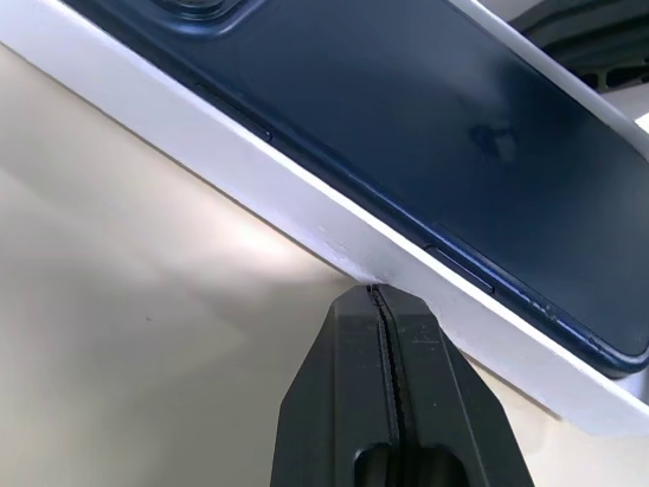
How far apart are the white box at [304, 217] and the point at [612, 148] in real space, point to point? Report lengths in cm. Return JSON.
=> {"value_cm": 10.4}
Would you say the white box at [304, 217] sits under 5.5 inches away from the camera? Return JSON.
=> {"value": true}
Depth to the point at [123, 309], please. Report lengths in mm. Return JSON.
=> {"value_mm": 89}
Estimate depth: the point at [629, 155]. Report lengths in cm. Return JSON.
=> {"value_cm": 14.1}
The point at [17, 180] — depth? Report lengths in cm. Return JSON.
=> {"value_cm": 9.1}
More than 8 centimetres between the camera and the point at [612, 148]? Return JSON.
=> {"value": true}
